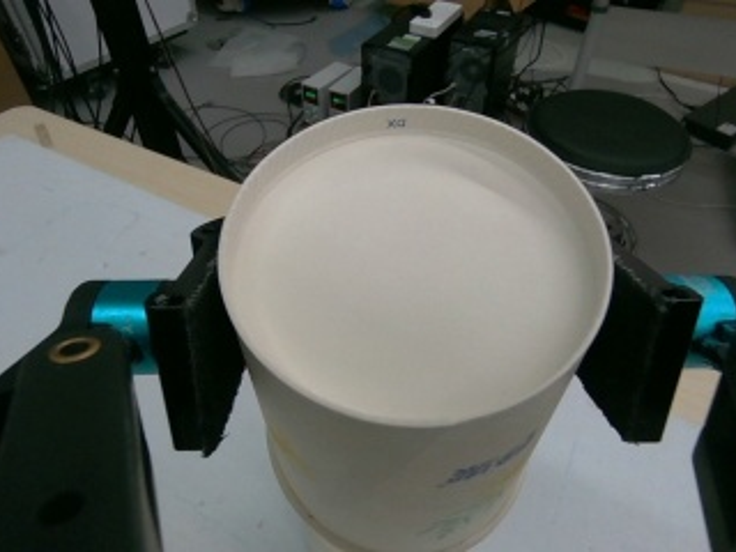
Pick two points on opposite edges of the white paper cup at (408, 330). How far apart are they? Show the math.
Actual size ≈ 6.1 cm
Endpoints: (224, 239), (556, 403)
Size in the image = √((556 - 224)² + (403 - 239)²) = 370 px
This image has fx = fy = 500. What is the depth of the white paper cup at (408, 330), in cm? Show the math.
Distance from the camera = focal length · actual size / size in the image = 500 · 6.1 / 370 = 8.2 cm
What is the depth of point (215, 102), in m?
1.953
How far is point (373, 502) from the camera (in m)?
0.089
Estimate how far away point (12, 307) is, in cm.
39.5
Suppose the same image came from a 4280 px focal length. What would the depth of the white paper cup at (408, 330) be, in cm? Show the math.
Distance from the camera = focal length · actual size / size in the image = 4280 · 6.1 / 370 = 70.6 cm
